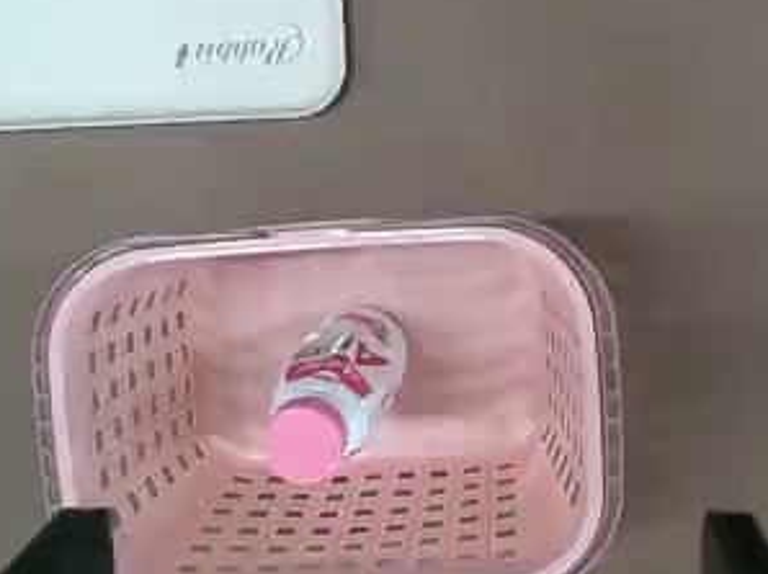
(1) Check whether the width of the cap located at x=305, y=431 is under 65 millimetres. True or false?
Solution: True
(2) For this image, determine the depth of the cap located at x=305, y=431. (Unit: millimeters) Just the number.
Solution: 477
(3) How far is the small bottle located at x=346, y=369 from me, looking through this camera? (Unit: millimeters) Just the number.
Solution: 530
